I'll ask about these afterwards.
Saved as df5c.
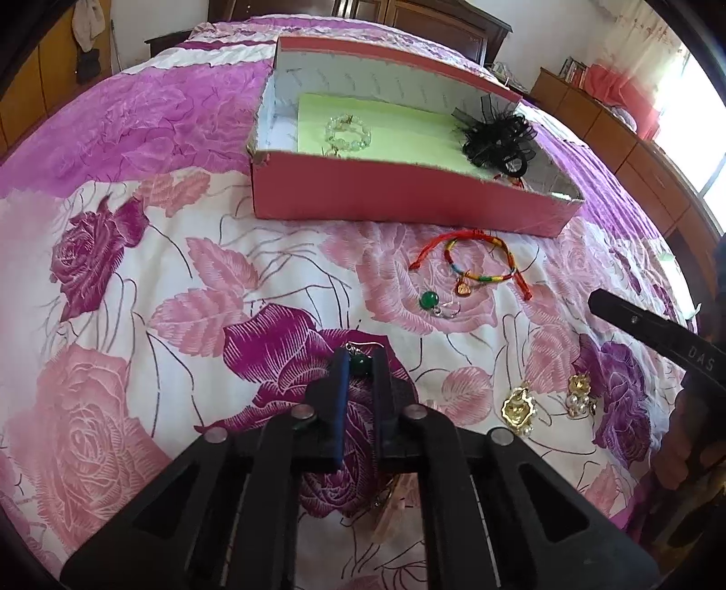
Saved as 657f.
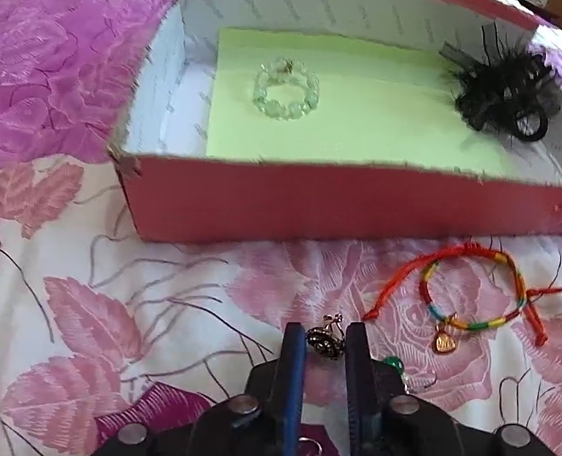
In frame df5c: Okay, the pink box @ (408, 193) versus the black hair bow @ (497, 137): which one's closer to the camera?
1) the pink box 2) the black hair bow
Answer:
1
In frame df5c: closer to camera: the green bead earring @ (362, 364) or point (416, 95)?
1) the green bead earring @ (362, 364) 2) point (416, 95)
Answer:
1
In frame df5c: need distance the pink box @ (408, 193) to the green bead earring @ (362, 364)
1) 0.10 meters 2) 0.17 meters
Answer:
1
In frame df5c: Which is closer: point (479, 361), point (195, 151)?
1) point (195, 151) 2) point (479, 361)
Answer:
2
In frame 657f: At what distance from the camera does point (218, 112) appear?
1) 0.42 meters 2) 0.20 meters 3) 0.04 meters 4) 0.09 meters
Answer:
2
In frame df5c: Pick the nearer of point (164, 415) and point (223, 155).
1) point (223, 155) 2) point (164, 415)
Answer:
2
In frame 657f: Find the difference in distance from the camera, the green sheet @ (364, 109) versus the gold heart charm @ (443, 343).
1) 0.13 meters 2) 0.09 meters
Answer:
2
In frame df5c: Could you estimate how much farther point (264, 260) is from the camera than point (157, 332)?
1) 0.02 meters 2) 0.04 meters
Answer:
2
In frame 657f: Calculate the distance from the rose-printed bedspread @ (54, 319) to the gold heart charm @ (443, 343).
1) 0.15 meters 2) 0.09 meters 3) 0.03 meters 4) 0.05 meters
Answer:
1
